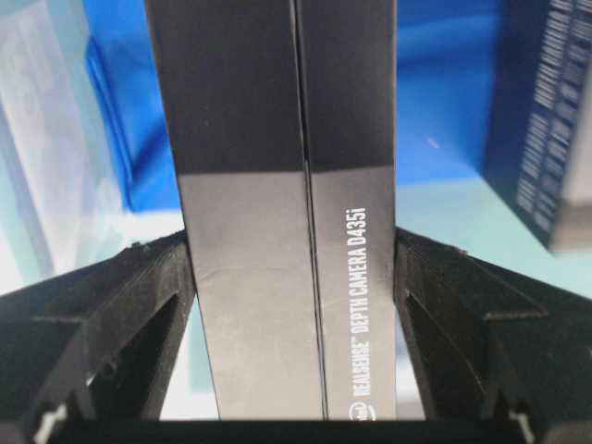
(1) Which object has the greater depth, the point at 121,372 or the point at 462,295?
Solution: It would be the point at 121,372.
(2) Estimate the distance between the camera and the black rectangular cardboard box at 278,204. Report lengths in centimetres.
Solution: About 12.9 cm.
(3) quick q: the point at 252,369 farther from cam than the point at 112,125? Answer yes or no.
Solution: no
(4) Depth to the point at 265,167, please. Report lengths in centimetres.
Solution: 12.5 cm, roughly.
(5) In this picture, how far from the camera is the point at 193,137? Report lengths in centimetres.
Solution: Somewhere near 12.1 cm.
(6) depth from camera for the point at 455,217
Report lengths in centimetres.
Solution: About 36.2 cm from the camera.
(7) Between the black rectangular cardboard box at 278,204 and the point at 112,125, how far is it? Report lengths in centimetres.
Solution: I get 17.9 cm.
